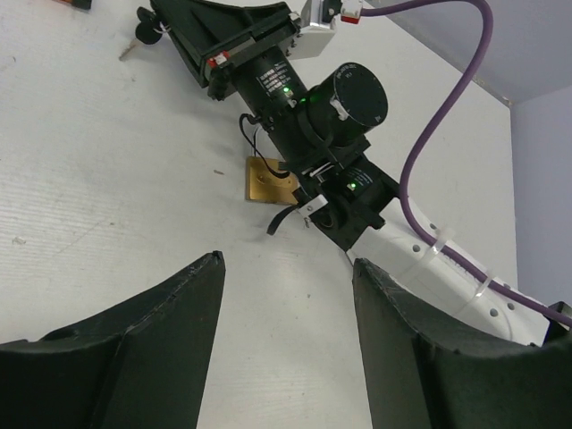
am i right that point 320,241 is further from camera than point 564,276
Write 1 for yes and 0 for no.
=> 0
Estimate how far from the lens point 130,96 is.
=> 38.7 centimeters
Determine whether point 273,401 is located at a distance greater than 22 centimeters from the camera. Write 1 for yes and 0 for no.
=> 1
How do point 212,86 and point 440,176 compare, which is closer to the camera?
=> point 212,86
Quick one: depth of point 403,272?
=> 35.0 centimeters
